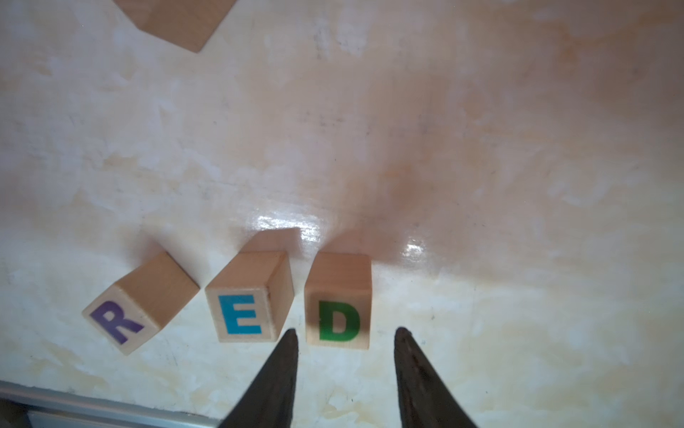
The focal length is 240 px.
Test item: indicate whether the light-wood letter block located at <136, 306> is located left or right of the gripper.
left
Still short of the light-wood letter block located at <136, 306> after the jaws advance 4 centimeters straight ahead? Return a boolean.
False
